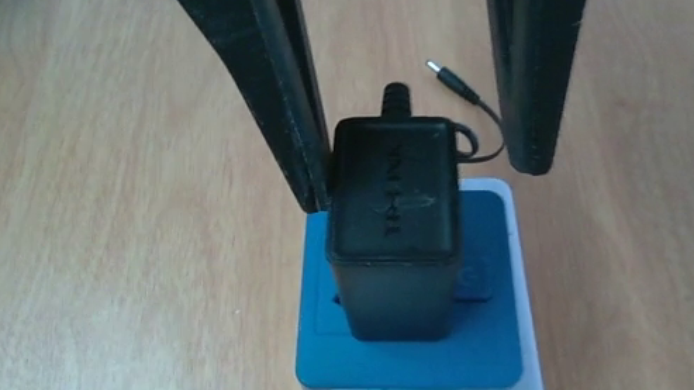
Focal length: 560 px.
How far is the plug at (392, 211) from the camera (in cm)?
10.5
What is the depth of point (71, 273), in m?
0.246
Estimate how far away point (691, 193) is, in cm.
27.4
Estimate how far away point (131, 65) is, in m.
0.301
